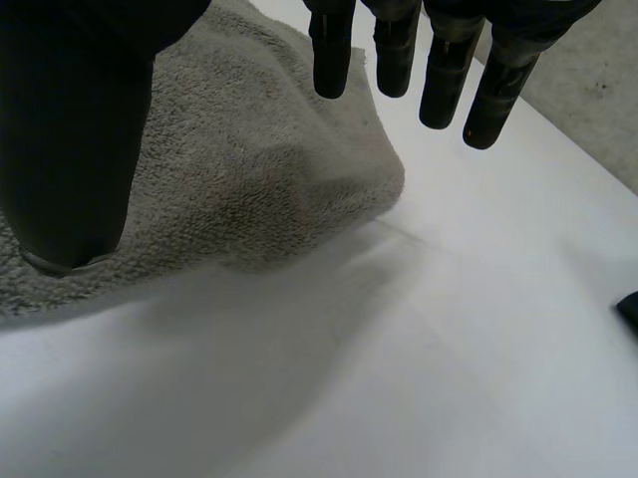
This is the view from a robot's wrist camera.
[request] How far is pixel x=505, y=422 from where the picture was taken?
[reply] 7.9 inches
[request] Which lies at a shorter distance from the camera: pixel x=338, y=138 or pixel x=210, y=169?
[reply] pixel x=210, y=169
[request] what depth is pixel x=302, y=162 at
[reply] 9.3 inches
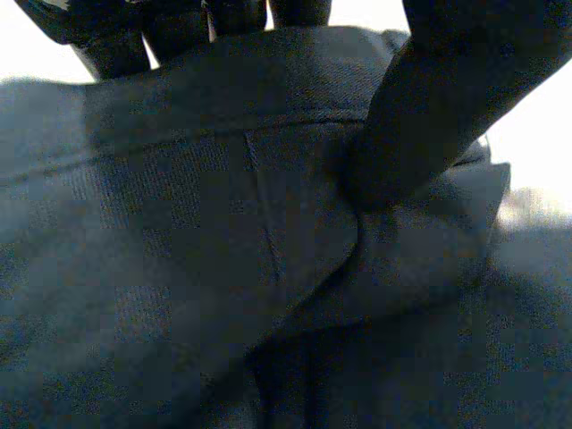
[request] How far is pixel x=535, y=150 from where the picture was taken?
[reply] 11.3 inches
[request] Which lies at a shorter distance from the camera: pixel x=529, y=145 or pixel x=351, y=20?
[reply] pixel x=529, y=145
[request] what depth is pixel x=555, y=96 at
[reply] 14.3 inches
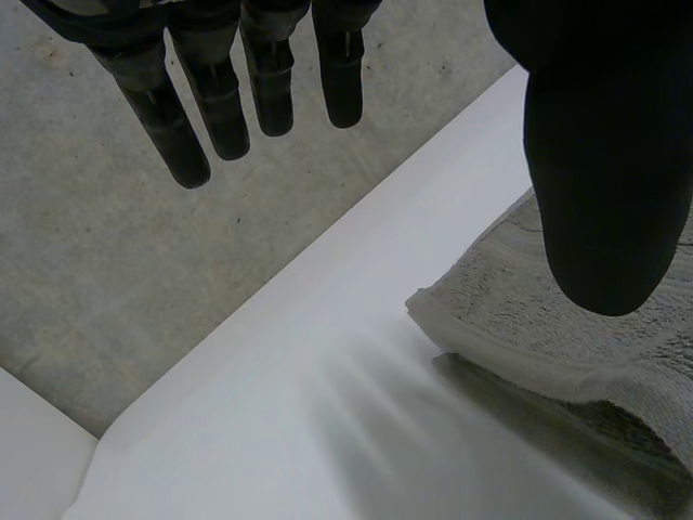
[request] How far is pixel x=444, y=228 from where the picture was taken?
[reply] 15.8 inches
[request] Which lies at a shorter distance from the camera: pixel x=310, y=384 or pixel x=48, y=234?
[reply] pixel x=310, y=384
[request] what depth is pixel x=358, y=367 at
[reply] 12.2 inches
